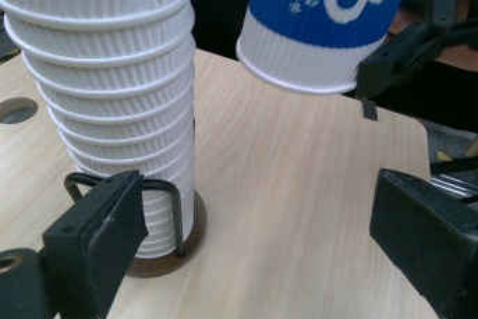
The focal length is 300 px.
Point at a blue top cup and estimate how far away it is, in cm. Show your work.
Location: (328, 24)
Edges: (264, 24), (389, 24)
Apparent span = 389 - 264 = 125 px
Real span ≈ 5.6 cm
Distance = focal length * real span / apparent span = 300 * 5.6 / 125 = 13.4 cm
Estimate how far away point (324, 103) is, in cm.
45.8
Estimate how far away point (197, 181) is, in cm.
33.8
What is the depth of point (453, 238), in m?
0.062
